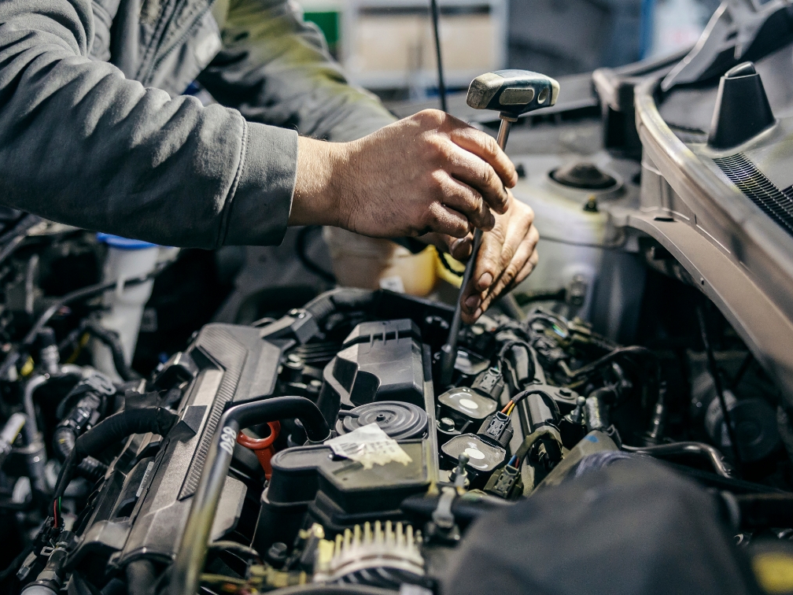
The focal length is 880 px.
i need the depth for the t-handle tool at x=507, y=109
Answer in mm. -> approximately 826 mm
